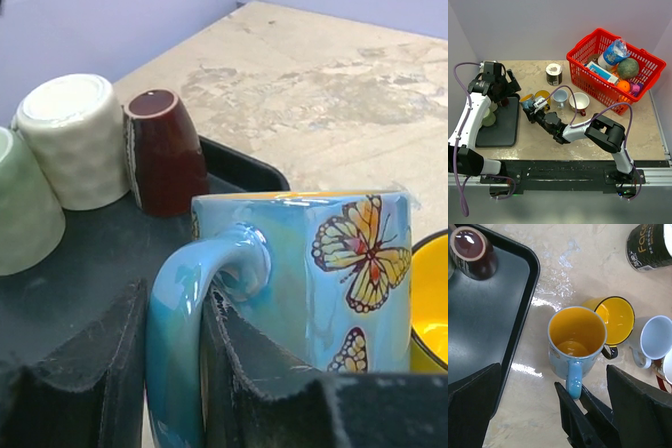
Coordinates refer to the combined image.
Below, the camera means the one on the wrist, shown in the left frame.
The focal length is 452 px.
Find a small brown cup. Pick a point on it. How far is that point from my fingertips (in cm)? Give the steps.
Where the fingertips would meet: at (173, 289), depth ≈ 14.9 cm
Small brown cup: at (162, 151), depth ≈ 33.1 cm
Ahead = object depth − fingertip depth = 33.1 − 14.9 = 18.2 cm
Right of the fingertips ≈ -0.9 cm
Down from the fingertips ≈ -8.0 cm
Distance = √(ahead² + right² + down²) = √(18.2² + (-0.9)² + (-8.0)²) = 19.9 cm
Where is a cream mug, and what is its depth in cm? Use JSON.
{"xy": [75, 137], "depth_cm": 34.1}
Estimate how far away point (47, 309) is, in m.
0.327
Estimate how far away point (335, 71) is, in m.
0.476
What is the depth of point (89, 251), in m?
0.358
